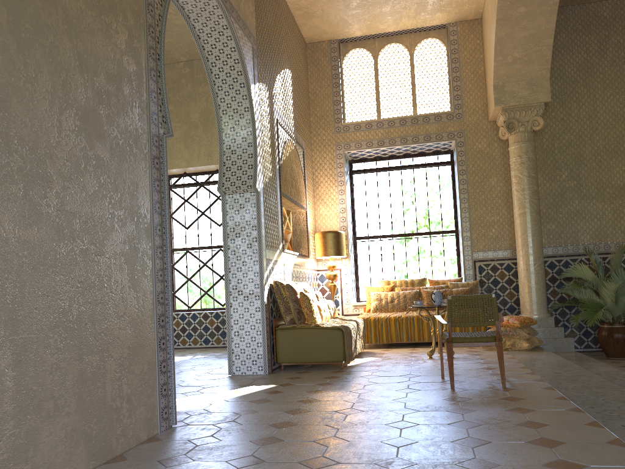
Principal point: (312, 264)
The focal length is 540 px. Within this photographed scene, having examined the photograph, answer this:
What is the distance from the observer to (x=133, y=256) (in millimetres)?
5144

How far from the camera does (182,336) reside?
1476 centimetres

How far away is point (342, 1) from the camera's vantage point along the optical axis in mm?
12411

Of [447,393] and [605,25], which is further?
[605,25]

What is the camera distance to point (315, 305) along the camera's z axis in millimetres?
9800

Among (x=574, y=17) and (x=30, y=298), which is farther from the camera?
(x=574, y=17)

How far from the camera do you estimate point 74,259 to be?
4260 millimetres

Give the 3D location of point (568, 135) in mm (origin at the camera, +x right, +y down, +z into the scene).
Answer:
(6153, -3109, 12987)

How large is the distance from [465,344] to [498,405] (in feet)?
4.68

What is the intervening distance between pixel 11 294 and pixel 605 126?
524 inches

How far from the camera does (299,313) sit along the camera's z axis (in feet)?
31.5

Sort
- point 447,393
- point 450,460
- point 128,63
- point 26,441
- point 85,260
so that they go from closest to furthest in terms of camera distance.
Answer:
point 26,441, point 450,460, point 85,260, point 128,63, point 447,393

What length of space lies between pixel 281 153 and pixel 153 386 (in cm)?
672

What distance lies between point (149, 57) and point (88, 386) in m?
3.43

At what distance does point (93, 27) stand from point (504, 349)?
361 inches

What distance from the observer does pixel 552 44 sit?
11605 mm

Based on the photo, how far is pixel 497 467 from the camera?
3900 mm

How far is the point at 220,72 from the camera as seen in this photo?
9007mm

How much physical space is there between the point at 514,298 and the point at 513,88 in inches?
192

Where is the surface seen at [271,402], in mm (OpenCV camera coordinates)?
(-514, 1712, 6736)

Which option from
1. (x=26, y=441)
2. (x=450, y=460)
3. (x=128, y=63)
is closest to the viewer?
(x=26, y=441)

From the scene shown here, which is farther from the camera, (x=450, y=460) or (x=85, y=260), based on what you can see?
(x=85, y=260)

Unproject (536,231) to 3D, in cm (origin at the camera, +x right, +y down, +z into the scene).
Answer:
(504, -76, 1219)
